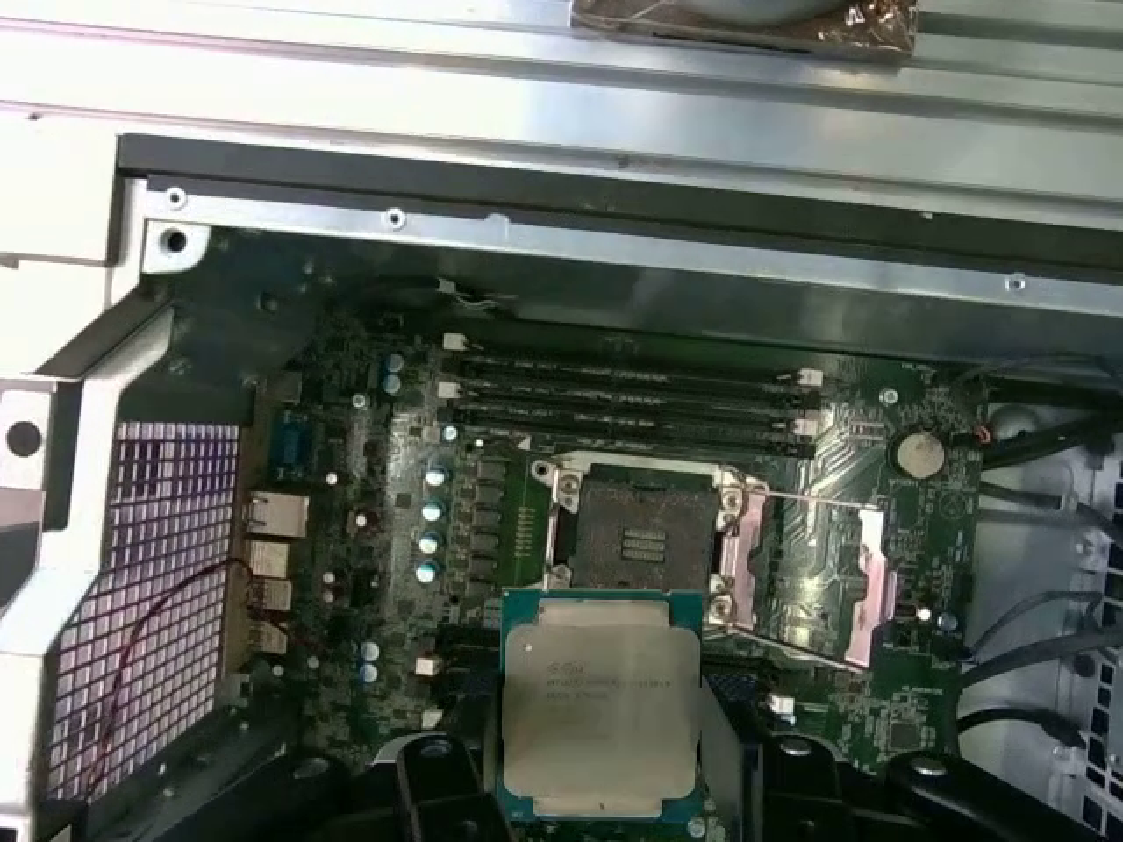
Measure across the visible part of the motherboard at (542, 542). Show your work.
Physical size ≈ 29.0 cm
Edges: (301, 537), (971, 552)
Size in pixels = √((971 - 301)² + (552 - 537)²) = 670 px
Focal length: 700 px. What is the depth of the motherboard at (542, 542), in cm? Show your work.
Depth = focal length × physical size / size in pixels = 700 × 29.0 / 670 = 30.3 cm
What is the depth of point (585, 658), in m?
0.153
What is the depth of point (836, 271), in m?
0.154
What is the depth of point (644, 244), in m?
0.154
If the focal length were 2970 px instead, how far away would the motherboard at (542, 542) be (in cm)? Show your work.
Depth = focal length × physical size / size in pixels = 2970 × 29.0 / 670 = 128.6 cm
